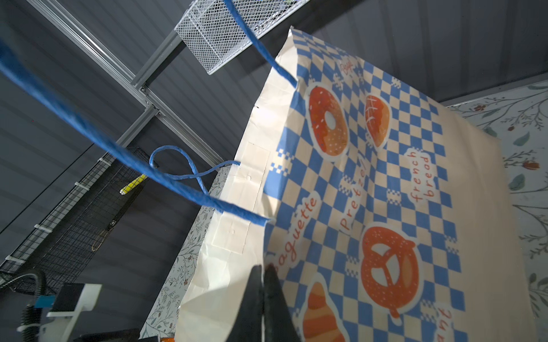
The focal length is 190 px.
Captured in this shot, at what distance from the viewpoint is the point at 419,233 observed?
14.6 cm

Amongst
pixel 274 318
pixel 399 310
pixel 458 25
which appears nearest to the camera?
pixel 274 318

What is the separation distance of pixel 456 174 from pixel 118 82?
0.925 meters

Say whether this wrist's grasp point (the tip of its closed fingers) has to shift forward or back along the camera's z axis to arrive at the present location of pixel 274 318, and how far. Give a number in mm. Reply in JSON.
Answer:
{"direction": "back", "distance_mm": 32}

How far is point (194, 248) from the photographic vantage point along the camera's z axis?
2.266 feet

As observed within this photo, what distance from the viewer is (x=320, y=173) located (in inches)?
4.76

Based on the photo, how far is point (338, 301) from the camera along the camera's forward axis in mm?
110

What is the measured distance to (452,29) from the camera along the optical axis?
368mm

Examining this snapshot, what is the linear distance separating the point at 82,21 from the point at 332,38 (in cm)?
76.0

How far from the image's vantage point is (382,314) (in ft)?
0.390

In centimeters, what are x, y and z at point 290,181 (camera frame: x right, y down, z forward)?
(1.5, 0.8, 10.7)

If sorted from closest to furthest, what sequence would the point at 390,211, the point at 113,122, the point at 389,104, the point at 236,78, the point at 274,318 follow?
the point at 274,318
the point at 390,211
the point at 389,104
the point at 236,78
the point at 113,122

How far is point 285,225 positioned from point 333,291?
0.049 meters

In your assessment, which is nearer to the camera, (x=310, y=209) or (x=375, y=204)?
(x=310, y=209)

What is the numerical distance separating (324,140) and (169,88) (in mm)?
745

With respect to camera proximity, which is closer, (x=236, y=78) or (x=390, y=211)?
(x=390, y=211)

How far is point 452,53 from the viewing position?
0.395 m

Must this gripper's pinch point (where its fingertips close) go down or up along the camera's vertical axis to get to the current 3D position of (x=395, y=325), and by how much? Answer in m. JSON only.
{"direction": "down", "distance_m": 0.042}

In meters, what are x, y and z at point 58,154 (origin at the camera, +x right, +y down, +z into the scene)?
(-0.594, -0.032, 0.553)

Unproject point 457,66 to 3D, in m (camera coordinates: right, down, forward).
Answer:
(0.414, -0.200, 0.410)

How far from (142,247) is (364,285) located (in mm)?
778

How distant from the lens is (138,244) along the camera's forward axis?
679mm

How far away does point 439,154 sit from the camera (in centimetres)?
17.4

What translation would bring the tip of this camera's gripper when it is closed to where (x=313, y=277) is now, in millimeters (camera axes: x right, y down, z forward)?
(29, 7, 12)

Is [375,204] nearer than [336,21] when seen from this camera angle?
Yes

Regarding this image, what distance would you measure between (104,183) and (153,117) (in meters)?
0.295

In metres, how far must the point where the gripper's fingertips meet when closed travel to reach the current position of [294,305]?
0.023
